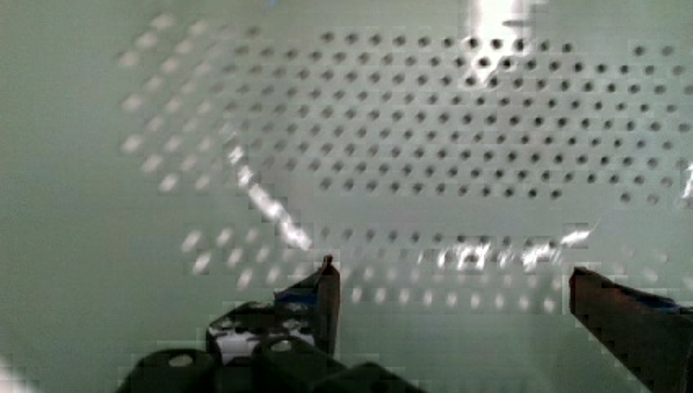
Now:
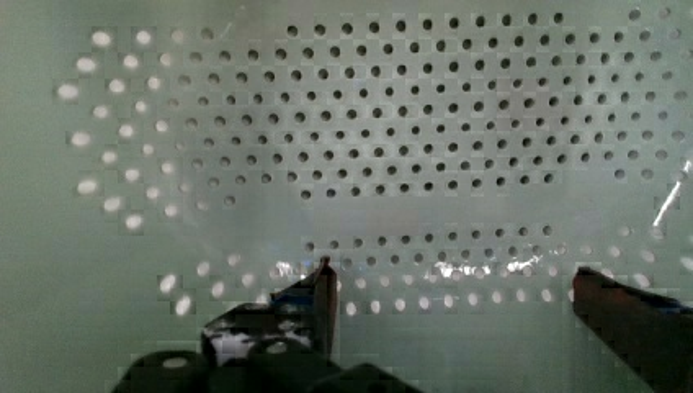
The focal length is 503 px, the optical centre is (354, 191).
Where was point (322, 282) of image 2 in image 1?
on the gripper
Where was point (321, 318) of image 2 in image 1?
on the gripper
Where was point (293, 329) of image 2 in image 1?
on the gripper
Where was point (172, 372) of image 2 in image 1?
on the gripper
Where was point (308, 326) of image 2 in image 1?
on the gripper
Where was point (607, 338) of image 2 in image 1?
on the gripper
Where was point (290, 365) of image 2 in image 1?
on the gripper
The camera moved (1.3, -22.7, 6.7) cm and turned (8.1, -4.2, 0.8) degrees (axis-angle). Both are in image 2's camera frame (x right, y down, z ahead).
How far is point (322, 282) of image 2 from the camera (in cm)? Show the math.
Match in image 1: it moves with the camera, so can't triangulate
Depth ≈ 14.2 cm
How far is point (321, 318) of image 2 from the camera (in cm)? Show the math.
Match in image 1: it moves with the camera, so can't triangulate
Depth ≈ 12.2 cm
